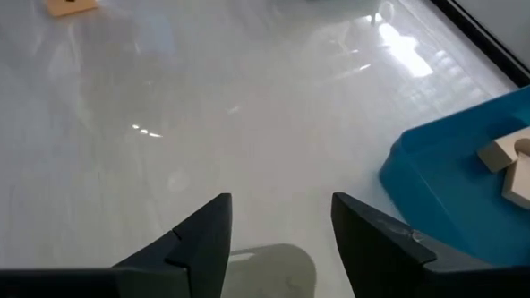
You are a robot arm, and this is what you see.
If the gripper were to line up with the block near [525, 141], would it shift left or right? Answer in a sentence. To reach the block near [525, 141], the hand has to go right.
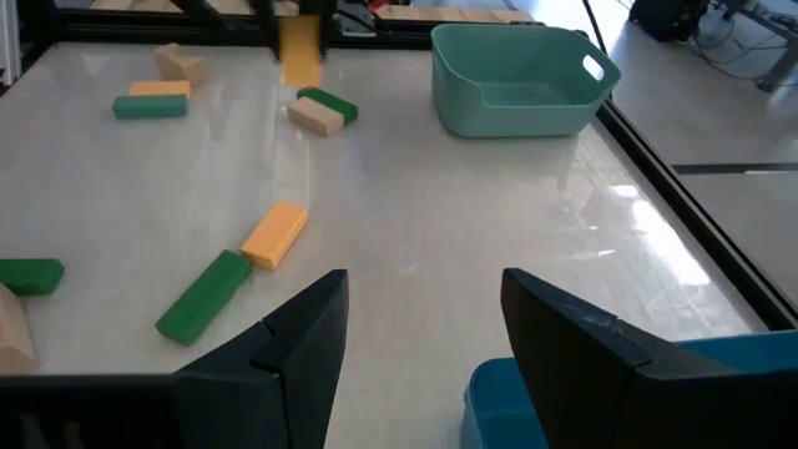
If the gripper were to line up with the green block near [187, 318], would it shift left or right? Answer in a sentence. To reach the green block near [187, 318], the hand has to go left.
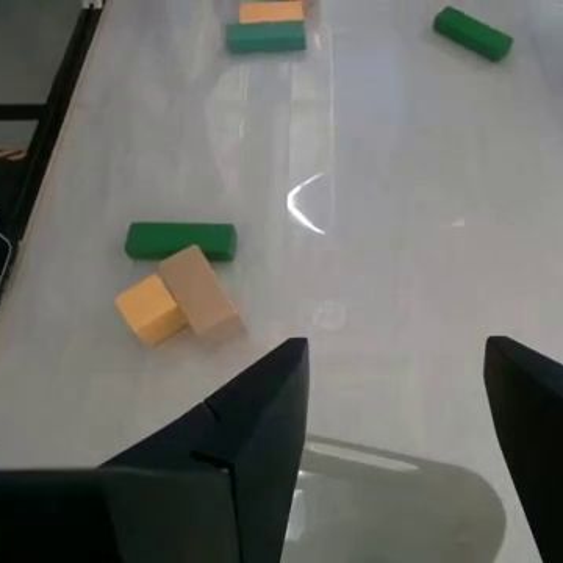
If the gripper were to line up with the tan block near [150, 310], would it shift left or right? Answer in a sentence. To reach the tan block near [150, 310], the hand has to go left.
